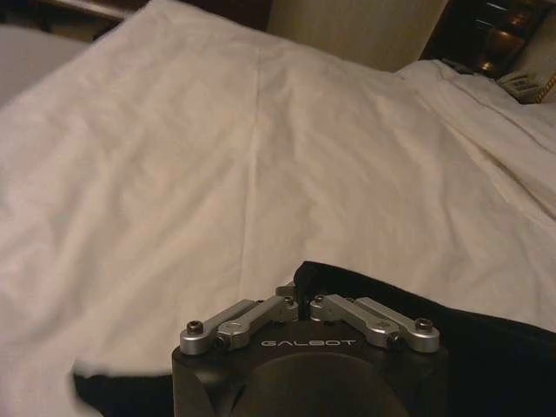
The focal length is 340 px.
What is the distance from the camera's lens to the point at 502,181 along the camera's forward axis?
0.86 meters

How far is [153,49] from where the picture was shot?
84.9cm

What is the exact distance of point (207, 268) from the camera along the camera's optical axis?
1.265ft

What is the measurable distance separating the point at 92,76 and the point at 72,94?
0.305 feet

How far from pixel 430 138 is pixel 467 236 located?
0.34 m

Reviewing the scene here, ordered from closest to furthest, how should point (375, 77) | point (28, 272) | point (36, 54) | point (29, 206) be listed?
point (28, 272), point (29, 206), point (36, 54), point (375, 77)

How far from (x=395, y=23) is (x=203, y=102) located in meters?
2.98

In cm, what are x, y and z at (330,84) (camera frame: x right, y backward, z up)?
(15.0, -100.1, 37.3)

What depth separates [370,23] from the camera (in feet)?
9.85

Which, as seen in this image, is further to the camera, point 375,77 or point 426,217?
point 375,77

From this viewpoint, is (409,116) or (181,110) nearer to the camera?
(181,110)

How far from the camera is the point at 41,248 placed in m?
0.34

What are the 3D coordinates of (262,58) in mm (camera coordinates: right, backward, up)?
(-49, -1017, 458)

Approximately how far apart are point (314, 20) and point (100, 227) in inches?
122.66

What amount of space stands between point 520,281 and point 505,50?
6.666 ft

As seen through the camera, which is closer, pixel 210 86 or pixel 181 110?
pixel 181 110

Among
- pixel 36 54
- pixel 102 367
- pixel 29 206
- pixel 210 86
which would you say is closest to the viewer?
pixel 102 367

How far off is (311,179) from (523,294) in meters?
0.37

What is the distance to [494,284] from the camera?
52.0 cm

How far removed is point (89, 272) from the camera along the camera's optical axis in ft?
1.11

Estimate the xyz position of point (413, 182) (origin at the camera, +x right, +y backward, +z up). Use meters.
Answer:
(0.265, -0.675, 0.058)

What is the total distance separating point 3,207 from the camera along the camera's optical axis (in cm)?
36.5

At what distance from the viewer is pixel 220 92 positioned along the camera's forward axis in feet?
2.44
